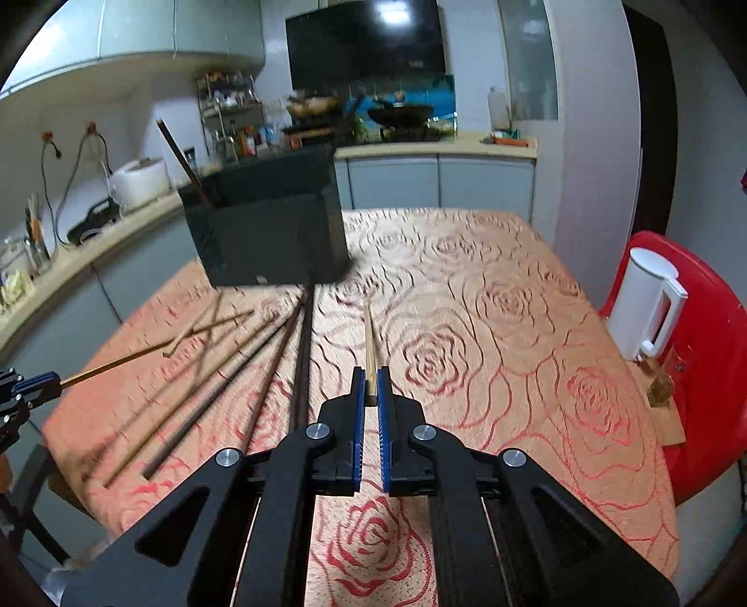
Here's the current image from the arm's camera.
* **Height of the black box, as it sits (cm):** 15
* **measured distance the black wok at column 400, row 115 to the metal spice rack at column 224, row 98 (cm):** 96
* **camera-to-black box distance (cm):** 31
